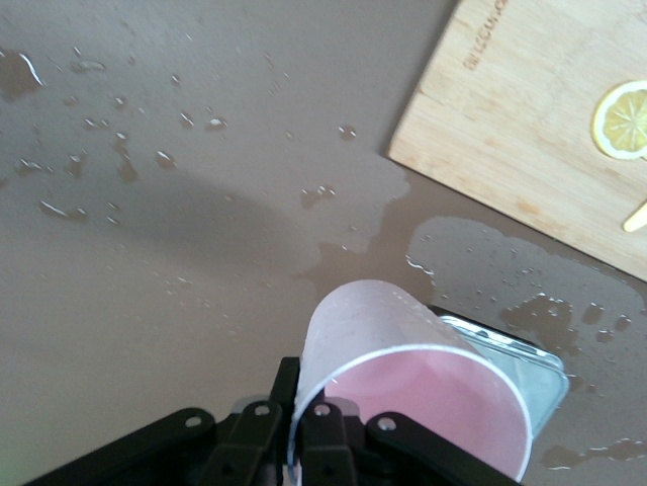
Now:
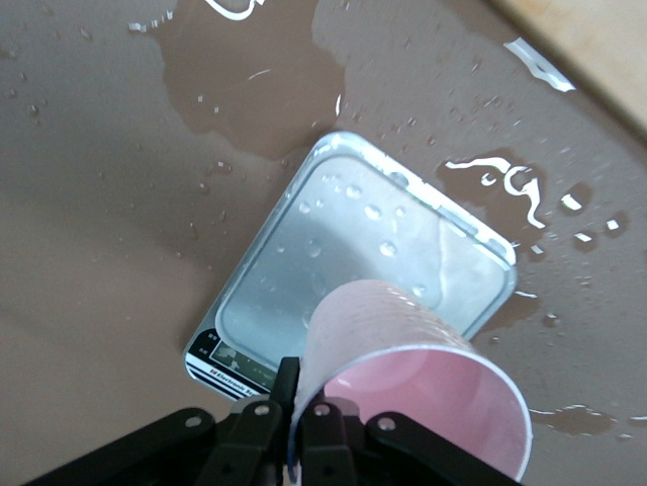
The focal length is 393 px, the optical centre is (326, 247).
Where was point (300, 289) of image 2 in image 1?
hidden
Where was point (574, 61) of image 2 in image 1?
[577, 245]
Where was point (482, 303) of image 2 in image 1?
[550, 399]
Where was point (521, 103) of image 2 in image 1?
[547, 267]
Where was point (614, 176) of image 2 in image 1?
[615, 295]
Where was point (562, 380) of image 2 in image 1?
[609, 424]
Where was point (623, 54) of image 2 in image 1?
[605, 237]
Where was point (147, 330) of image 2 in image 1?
hidden
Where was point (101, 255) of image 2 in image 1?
hidden
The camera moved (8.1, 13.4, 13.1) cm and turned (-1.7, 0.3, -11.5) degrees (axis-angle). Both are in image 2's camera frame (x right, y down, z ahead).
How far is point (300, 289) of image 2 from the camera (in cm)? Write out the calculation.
Match in image 1: hidden, so can't triangulate
Estimated depth ≈ 23.5 cm
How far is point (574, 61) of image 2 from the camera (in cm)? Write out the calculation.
Match in image 1: (577, 245)
Lens distortion: small
With the camera's turn undone = (577, 245) rotated by (1.7, -0.3, 11.5) degrees = (570, 283)
Disparity in y = 283 - 61 = 222 px
Pixels from centre = 283 - 247 = 36 px
Depth = (focal length × move down - pixels from centre × move ahead) / disparity = (393 × 13.4 - 36 × 13.1) / 222 = (5266.2 - 471.6) / 222 = 4794.6 / 222 = 21.6 cm
